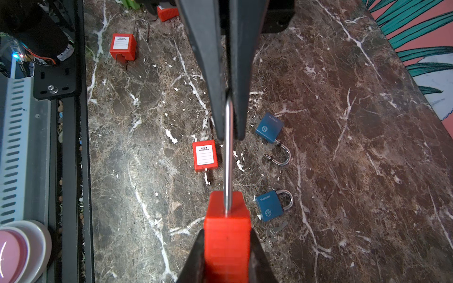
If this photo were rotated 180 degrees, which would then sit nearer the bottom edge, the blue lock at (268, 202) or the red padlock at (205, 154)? The red padlock
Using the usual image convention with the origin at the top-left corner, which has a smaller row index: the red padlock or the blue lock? The red padlock
